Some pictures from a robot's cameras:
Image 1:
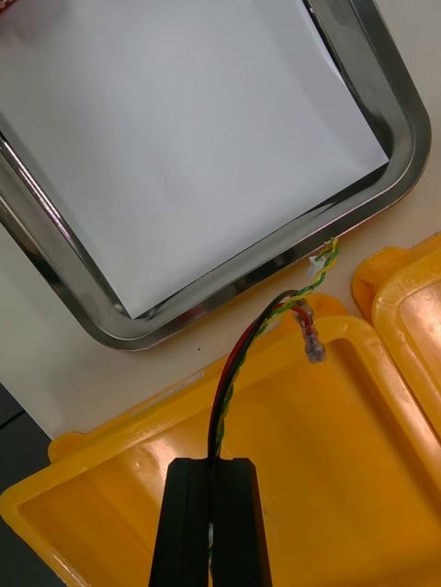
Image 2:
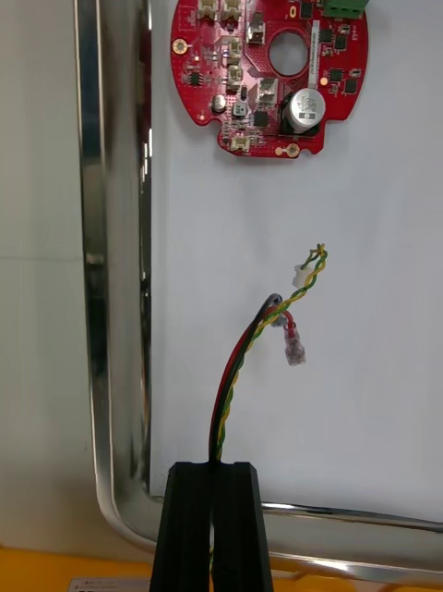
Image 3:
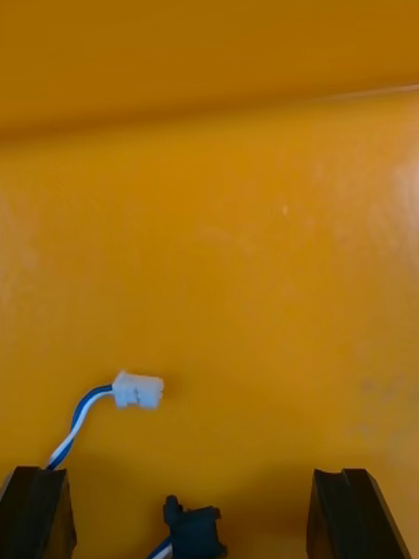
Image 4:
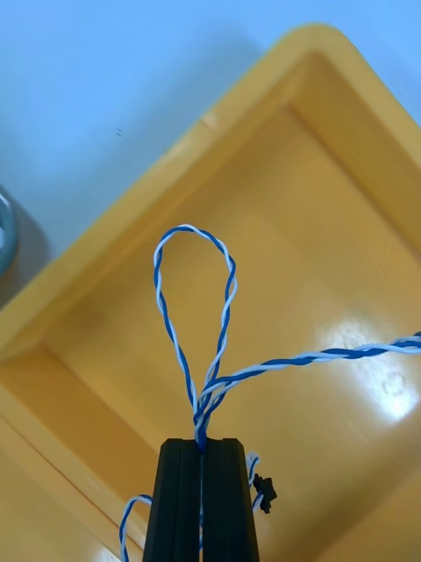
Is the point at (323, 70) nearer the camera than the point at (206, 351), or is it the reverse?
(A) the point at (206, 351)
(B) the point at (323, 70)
(B) the point at (323, 70)
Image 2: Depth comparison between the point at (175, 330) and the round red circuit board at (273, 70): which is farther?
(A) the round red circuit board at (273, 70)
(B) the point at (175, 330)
(B) the point at (175, 330)
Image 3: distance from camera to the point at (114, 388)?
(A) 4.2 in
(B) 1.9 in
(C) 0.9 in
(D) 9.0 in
(A) 4.2 in
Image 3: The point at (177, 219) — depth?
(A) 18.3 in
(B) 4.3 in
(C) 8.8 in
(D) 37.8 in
(B) 4.3 in
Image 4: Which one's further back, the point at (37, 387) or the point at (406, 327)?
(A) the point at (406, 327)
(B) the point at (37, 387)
(A) the point at (406, 327)
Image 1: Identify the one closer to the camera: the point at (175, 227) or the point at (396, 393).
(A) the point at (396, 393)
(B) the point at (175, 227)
(A) the point at (396, 393)
